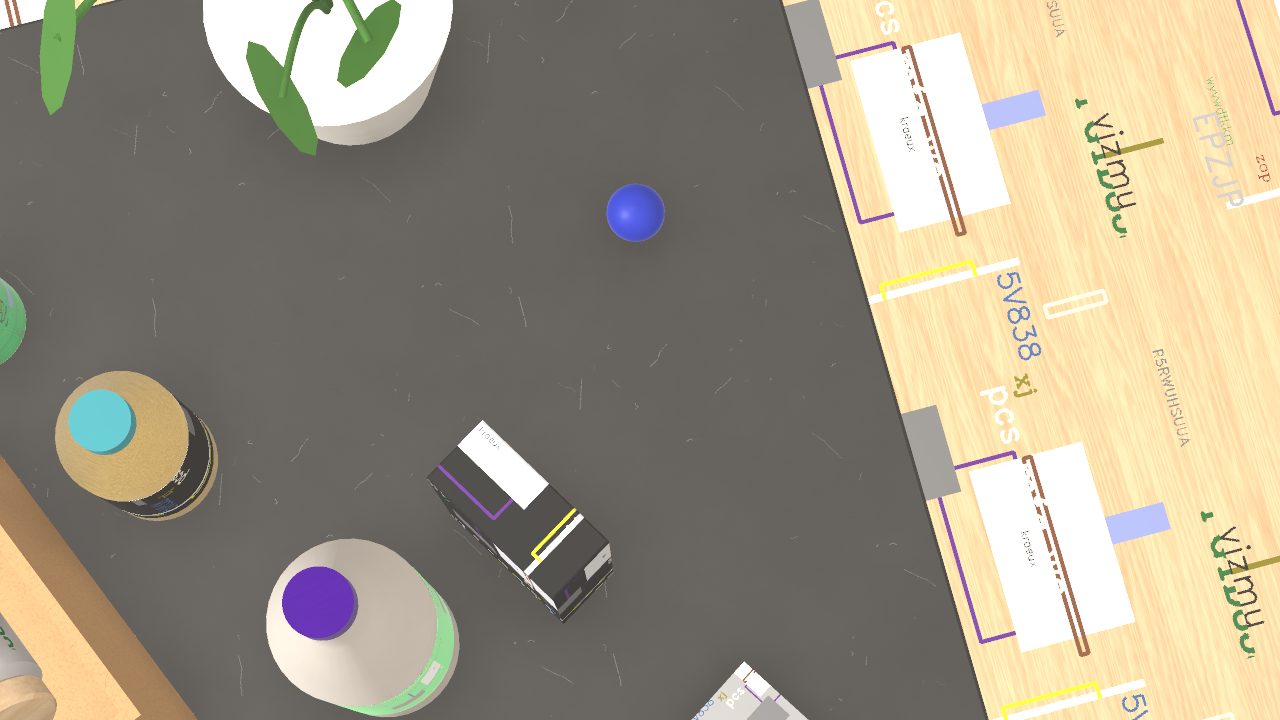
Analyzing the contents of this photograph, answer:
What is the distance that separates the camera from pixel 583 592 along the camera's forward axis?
1.343 metres

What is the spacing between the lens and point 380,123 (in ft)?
4.481

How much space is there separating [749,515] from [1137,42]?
1113 mm

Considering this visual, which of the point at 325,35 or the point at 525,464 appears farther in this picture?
the point at 325,35

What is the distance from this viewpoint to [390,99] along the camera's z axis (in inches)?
52.22

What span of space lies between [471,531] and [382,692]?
170 millimetres

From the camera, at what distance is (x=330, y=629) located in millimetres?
1096

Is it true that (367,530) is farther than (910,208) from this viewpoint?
No

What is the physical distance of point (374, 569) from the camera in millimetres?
1186

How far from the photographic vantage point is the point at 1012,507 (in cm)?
231.0

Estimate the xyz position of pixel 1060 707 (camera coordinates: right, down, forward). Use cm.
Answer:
(36.4, 30.1, 228.1)

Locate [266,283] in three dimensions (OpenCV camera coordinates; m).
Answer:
(-0.202, -0.041, 1.427)

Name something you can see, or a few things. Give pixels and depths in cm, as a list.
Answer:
- ball [635,212]: 140.1 cm
- bottle [361,629]: 114.5 cm

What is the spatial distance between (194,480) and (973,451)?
109.1 centimetres

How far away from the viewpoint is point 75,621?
1238 mm

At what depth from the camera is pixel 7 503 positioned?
130.6cm

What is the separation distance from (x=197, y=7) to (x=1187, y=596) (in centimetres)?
118.0

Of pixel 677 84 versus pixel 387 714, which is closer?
pixel 387 714
